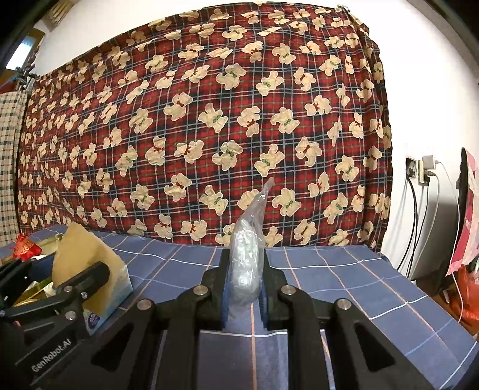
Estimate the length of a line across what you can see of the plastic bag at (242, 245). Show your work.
True size ≈ 1.9 cm
Opposite edges: (230, 244), (264, 249)
Size in the image = √((264 − 230)² + (249 − 244)²) = 34 px
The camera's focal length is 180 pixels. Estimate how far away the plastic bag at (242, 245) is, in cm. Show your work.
Distance from the camera = focal length × true size / size in the image = 180 × 1.9 / 34 = 10.1 cm
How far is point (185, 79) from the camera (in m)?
0.376
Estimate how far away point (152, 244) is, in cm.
44.0
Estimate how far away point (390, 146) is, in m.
0.386
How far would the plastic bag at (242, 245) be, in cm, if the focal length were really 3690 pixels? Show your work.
Distance from the camera = focal length × true size / size in the image = 3690 × 1.9 / 34 = 206.2 cm
